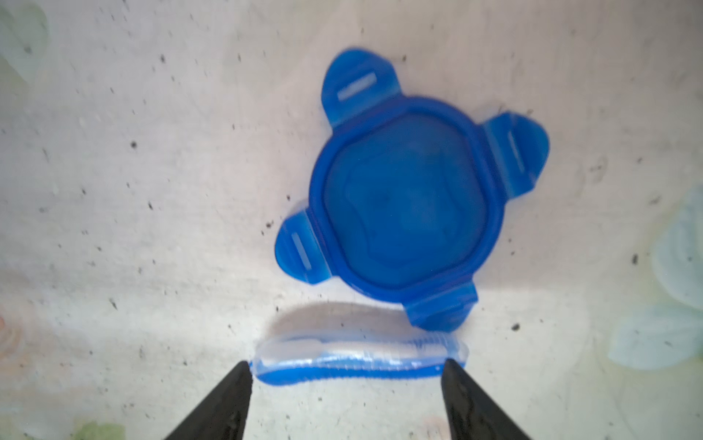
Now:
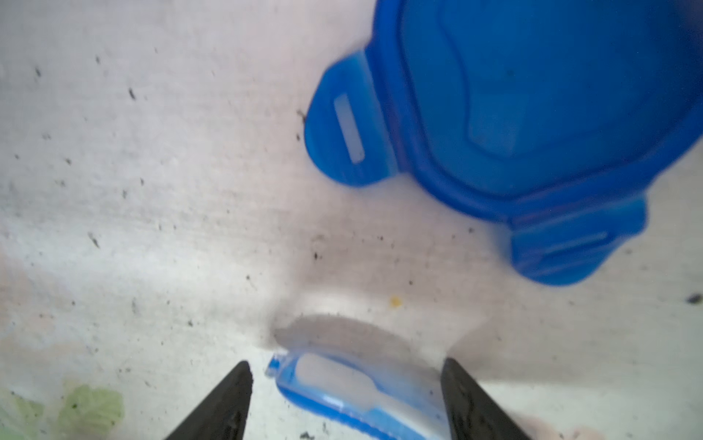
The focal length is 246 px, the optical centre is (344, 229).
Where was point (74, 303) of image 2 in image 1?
[91, 352]
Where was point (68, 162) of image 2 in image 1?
[99, 249]
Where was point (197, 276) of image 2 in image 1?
[191, 327]
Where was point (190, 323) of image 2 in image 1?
[185, 363]
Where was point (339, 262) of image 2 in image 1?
[293, 313]
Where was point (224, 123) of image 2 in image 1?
[213, 224]
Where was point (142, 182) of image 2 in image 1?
[153, 262]
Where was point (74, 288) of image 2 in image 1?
[92, 341]
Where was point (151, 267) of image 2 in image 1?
[157, 322]
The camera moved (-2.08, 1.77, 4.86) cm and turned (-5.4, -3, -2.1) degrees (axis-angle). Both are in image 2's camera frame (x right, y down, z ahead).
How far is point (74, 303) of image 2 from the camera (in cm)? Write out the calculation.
Same point in image 1: (91, 352)
Lens distortion: small, but non-square pixels can throw off triangulation
Depth ≈ 12.1 cm
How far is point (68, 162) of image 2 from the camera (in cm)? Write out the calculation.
Same point in image 1: (99, 249)
Lens distortion: small
Corrected for the turn = (99, 249) rotated by (5.4, 3, 2.1) degrees = (124, 217)
Parallax in x = 124 - 68 = 56 px
Pixels from centre = 124 - 344 = -220 px
Depth = (focal length × move right - pixels from centre × move ahead) / parallax = (246 × (-2.08) - (-220) × 4.86) / 56 = (-511.68 - (-1069.2)) / 56 = 557.52 / 56 = 10.0 cm
